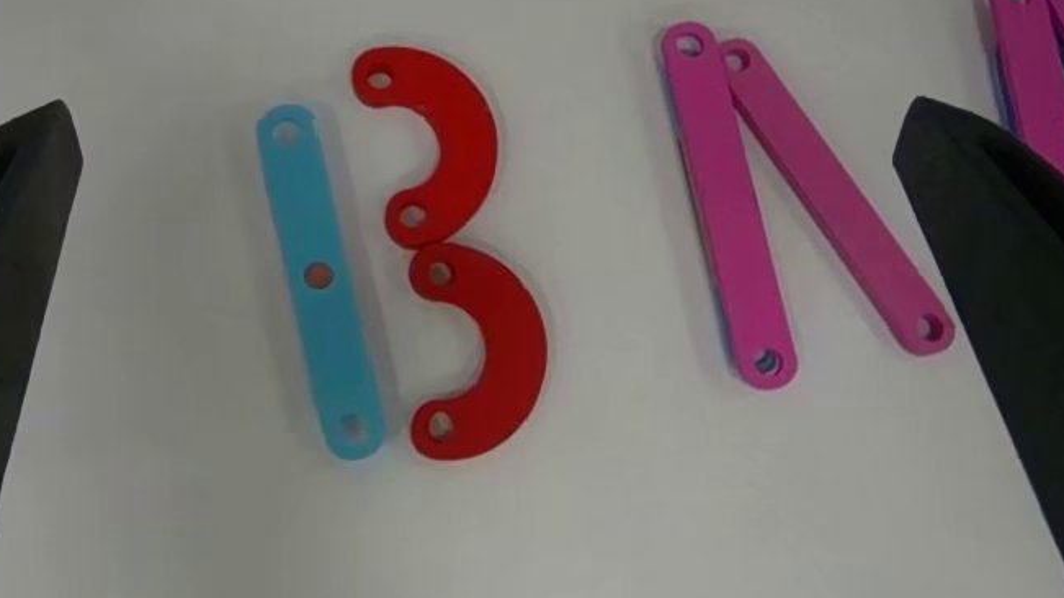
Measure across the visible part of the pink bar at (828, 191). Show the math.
Real size ≈ 12.9 cm
Endpoints: (725, 43), (939, 350)
Size in the image = √((939 − 725)² + (350 − 43)²) = 374 px
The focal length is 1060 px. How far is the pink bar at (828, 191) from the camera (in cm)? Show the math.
Depth = focal length × real size / size in the image = 1060 × 12.9 / 374 = 36.6 cm
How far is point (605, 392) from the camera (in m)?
0.352
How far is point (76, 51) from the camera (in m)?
0.378
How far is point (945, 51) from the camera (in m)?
0.389
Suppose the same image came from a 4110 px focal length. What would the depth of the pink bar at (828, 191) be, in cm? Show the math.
Depth = focal length × real size / size in the image = 4110 × 12.9 / 374 = 141.8 cm
